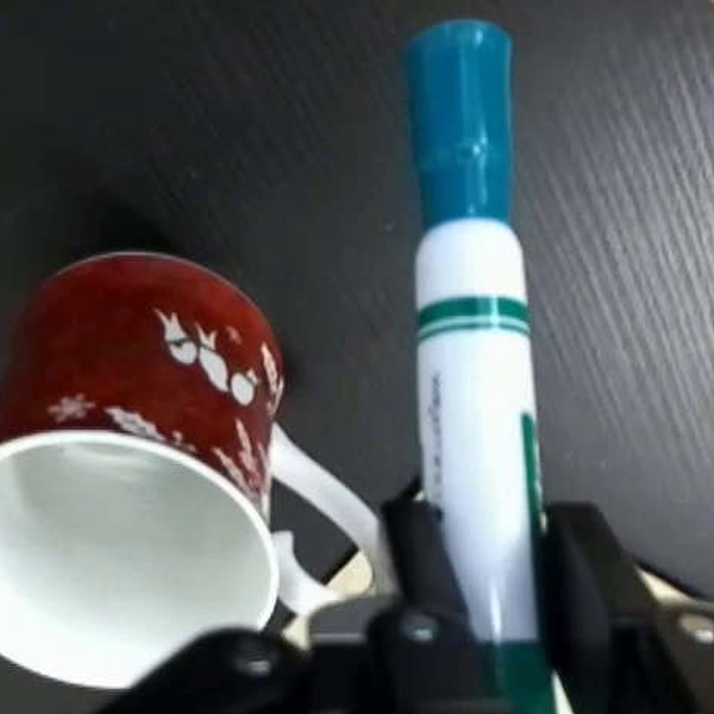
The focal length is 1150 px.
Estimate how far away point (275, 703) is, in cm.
11.3
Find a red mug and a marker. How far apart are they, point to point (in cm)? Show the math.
Red mug: at (107, 553), depth: about 36.8 cm
Marker: at (475, 350), depth: about 16.8 cm
Gap in the image plane: about 9.6 cm
Depth gap = 36.8 - 16.8 = 20.0 cm
Straight-line distance = sqrt(gap in the image plane^2 + depth gap^2) = sqrt(9.6^2 + 20.0^2) = 22.2 cm
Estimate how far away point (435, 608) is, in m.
0.132
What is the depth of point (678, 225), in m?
0.346
